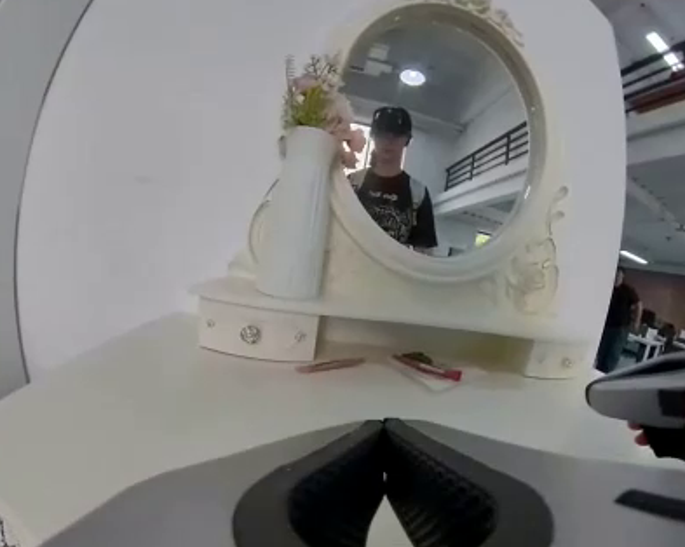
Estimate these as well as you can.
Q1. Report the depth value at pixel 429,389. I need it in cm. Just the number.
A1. 32.5

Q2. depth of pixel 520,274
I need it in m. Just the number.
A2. 0.484

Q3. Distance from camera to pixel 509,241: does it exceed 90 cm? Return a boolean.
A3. False

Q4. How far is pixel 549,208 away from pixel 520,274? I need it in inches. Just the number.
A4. 6.7

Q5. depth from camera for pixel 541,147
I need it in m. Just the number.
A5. 0.470

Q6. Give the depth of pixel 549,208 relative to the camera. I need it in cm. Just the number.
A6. 47.0

